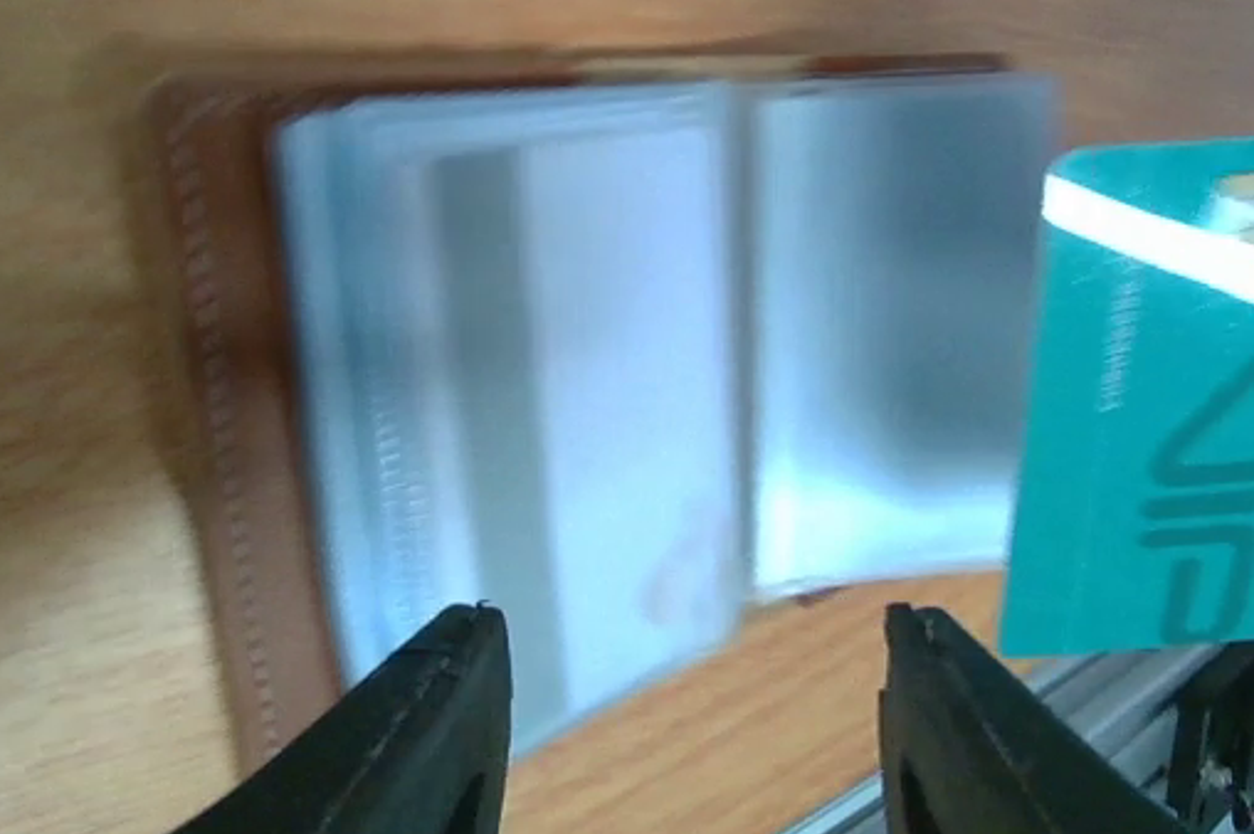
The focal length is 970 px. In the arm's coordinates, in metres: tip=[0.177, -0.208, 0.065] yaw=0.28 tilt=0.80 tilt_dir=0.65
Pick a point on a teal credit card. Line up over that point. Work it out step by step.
Teal credit card: at (1230, 284)
Spot straight below the gripper: (457, 520)
Error right in the image: about 0.082 m
Error up in the image: about 0.032 m
Image right, in the arm's axes = (cos(yaw), sin(yaw)) = (cos(0.28), sin(0.28)) = (0.961, 0.276)
Image up, in the arm's axes = (-sin(yaw), cos(yaw)) = (-0.276, 0.961)
Move = error right * image right + error up * image up = 0.082 * (0.961, 0.276) + 0.032 * (-0.276, 0.961) = (0.070, 0.053) m
New position = tip + move = (0.177, -0.208) + (0.070, 0.053) = (0.247, -0.155) m
Distance to move = sqrt(0.070^2 + 0.053^2) = 0.088 m
Lined up already (within 0.02 m)? 0.088 >= 0.02, so no
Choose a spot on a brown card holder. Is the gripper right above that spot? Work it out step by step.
Brown card holder: at (211, 114)
Spot straight below the gripper: (457, 520)
Error right in the image: about -0.023 m
Error up in the image: about 0.053 m
Image right, in the arm's axes = (cos(yaw), sin(yaw)) = (cos(0.28), sin(0.28)) = (0.961, 0.276)
Image up, in the arm's axes = (-sin(yaw), cos(yaw)) = (-0.276, 0.961)
Move = error right * image right + error up * image up = -0.023 * (0.961, 0.276) + 0.053 * (-0.276, 0.961) = (-0.037, 0.045) m
New position = tip + move = (0.177, -0.208) + (-0.037, 0.045) = (0.140, -0.163) m
Distance to move = sqrt((-0.037)^2 + 0.045^2) = 0.058 m
Lined up (within 0.02 m)? 0.058 >= 0.02, so no
